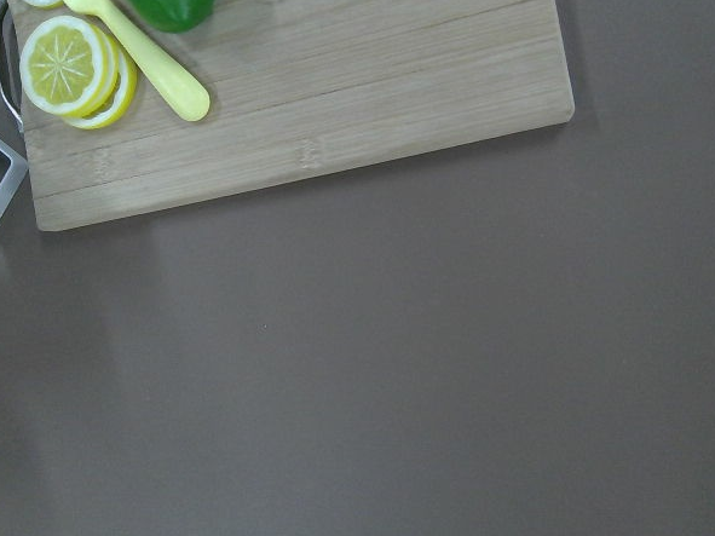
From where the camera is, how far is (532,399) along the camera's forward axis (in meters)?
0.311

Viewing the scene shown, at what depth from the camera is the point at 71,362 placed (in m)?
0.368

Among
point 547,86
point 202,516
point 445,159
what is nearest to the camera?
point 547,86

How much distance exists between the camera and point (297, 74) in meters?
0.320

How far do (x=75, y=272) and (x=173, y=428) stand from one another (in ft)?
0.396

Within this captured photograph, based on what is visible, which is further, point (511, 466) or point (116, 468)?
point (116, 468)

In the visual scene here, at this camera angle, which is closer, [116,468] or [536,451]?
[536,451]

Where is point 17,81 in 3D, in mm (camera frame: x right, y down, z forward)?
(-226, -124, 372)

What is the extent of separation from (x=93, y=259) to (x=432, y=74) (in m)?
0.242

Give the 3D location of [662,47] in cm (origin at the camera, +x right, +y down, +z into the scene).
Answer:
(16.1, -11.6, 29.7)

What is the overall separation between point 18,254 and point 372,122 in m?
0.255

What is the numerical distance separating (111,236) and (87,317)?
5.6 centimetres

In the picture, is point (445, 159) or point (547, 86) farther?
point (445, 159)

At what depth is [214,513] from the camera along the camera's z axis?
0.348 m

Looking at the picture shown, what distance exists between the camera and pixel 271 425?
341 millimetres

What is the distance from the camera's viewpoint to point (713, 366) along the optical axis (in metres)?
0.293

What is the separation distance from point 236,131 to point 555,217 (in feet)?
0.614

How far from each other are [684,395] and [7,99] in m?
0.446

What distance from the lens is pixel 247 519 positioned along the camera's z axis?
34.4 centimetres

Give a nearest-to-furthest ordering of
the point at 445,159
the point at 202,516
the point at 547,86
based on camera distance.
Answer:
1. the point at 547,86
2. the point at 445,159
3. the point at 202,516

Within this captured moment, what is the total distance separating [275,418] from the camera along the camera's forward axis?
340 mm

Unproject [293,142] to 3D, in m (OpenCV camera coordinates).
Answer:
(-0.037, -0.072, 0.322)

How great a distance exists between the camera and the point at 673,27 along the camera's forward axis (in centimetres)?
29.6
